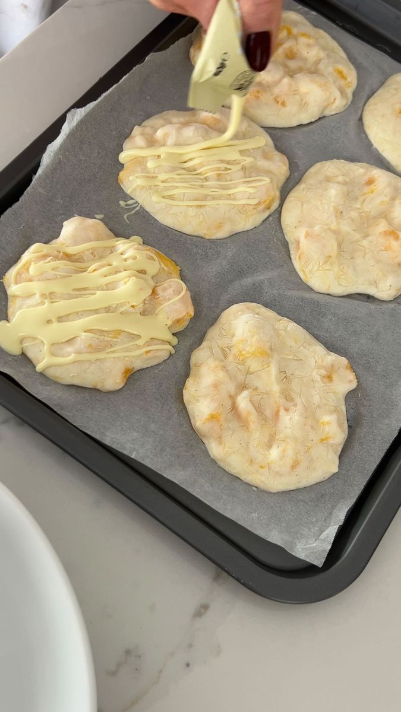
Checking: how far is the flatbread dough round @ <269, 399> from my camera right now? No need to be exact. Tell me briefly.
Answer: 62 cm.
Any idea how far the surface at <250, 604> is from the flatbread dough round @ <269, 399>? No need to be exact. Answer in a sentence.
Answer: I get 12 cm.
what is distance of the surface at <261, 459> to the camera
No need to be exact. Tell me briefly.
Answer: Roughly 60 cm from the viewpoint.
